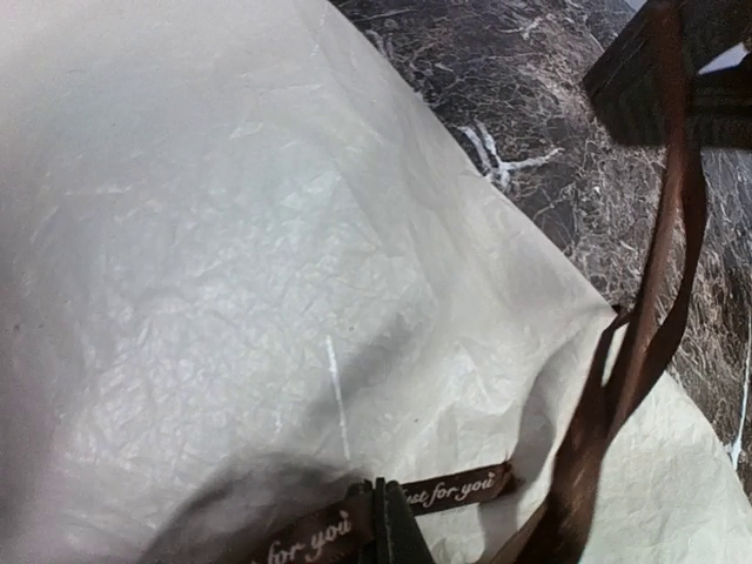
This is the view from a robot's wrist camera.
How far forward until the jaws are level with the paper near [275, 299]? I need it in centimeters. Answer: Approximately 2.8 cm
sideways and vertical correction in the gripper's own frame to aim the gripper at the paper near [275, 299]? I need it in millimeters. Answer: Left: 26 mm, then up: 42 mm
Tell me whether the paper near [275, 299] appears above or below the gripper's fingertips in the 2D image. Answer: Above
